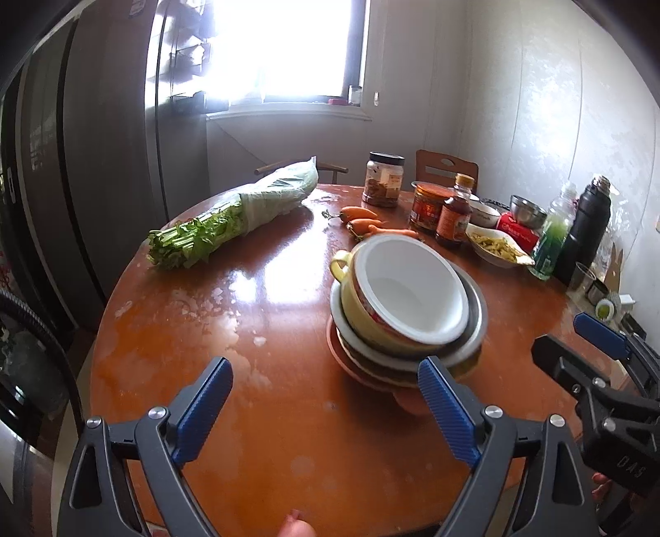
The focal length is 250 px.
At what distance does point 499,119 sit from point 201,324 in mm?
1575

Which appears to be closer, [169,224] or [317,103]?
[169,224]

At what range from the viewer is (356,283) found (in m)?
0.18

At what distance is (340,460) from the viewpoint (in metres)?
0.17

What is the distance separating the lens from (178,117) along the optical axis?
28.42 inches

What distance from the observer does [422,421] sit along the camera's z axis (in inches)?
7.66

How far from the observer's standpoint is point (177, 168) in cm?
83.9

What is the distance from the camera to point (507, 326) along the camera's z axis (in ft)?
0.99

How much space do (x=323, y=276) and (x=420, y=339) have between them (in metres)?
0.21

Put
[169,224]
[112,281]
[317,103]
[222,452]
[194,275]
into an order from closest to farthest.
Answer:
[222,452] < [194,275] < [169,224] < [112,281] < [317,103]

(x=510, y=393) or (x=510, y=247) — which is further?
(x=510, y=247)

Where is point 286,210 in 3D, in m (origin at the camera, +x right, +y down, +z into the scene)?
(-0.088, -0.166, 0.515)

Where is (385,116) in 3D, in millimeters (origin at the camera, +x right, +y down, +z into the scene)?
(335, -992, 1190)

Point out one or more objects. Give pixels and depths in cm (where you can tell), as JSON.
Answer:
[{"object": "white bowl", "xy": [412, 289], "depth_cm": 23.9}, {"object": "green bottle", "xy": [553, 239]}, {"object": "sauce bottle", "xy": [453, 215], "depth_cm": 43.5}, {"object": "black flask", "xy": [585, 231]}, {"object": "yellow handled bowl", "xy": [351, 301], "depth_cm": 19.2}, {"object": "steel bowl", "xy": [474, 313], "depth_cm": 20.3}]

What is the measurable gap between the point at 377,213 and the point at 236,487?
1.951ft

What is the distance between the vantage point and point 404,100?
112.2 centimetres

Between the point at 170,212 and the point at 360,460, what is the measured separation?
1.03 metres

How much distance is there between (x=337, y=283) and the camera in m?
0.24
